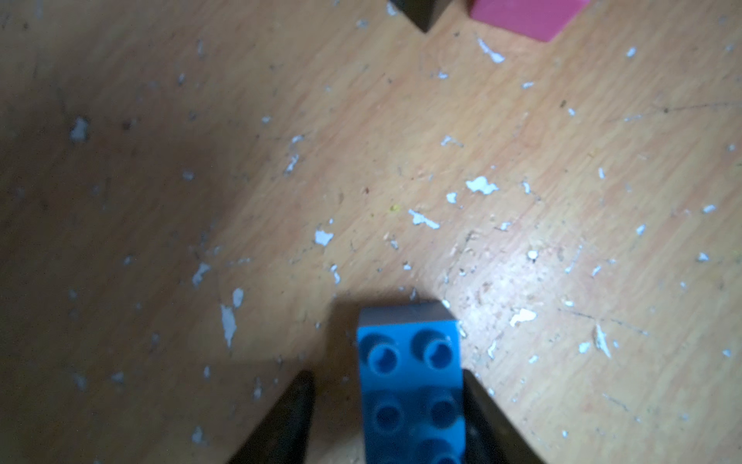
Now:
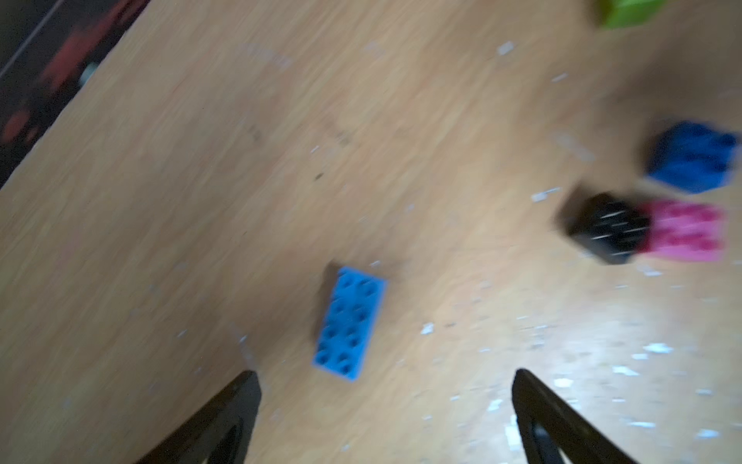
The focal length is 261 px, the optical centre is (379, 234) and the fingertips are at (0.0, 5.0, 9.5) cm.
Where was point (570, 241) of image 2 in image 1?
out of view
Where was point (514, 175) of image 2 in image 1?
out of view
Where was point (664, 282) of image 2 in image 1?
[512, 75]
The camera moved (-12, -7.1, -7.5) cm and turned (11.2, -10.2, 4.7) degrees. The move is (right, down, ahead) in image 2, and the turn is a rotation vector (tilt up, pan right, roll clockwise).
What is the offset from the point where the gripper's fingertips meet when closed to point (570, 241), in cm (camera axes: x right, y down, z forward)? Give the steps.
Same point in image 1: out of view, so can't triangulate
Depth ≈ 17.6 cm
Right of the camera = (x - centre x) · depth / focal length = (570 - 379) · 17.6 / 261 = 12.9 cm
Down from the camera = (y - centre y) · depth / focal length = (241 - 234) · 17.6 / 261 = 0.5 cm
Offset = (right, down, depth) - fingertips = (12.9, 0.5, 17.6) - (0.0, 5.0, 9.5) = (12.9, -4.5, 8.1) cm
Between the fingers? no
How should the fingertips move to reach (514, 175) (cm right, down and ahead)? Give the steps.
Same point in image 1: out of view, so can't triangulate
Depth ≈ 18.5 cm
Right of the camera ≈ 9.6 cm
Down from the camera ≈ -4.0 cm
Offset = (right, down, depth) - fingertips = (9.6, -4.0, 18.5) - (0.0, 5.0, 9.5) = (9.6, -9.0, 9.0) cm
Between the fingers? no
